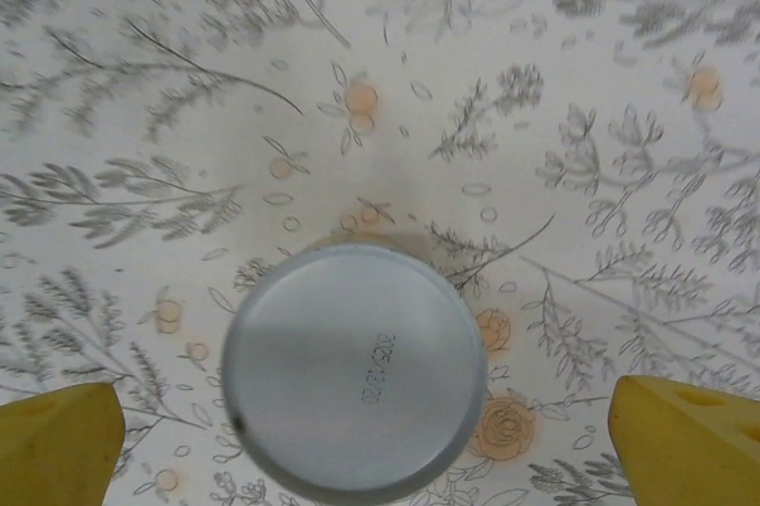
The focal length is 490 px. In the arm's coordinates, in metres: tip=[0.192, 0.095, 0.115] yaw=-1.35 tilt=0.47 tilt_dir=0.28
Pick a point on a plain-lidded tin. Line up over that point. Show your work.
Plain-lidded tin: pixel (355, 356)
Where the gripper would land: (369, 350)
Gap right in the image ≈ -0.004 m
Gap up in the image ≈ -0.002 m
Image right, in the arm's axes = (cos(yaw), sin(yaw)) = (cos(-1.35), sin(-1.35)) = (0.219, -0.976)
Image up, in the arm's axes = (-sin(yaw), cos(yaw)) = (0.976, 0.219)
Move = gap right × image right + gap up × image up = -0.004 × (0.219, -0.976) + (-0.002) × (0.976, 0.219) = (-0.003, 0.003) m
New position = tip + move = (0.192, 0.095) + (-0.003, 0.003) = (0.189, 0.098) m
Distance to move = √((-0.003)² + 0.003²) = 0.004 m
Lined up already (within 0.02 m)? 0.004 < 0.02, so yes
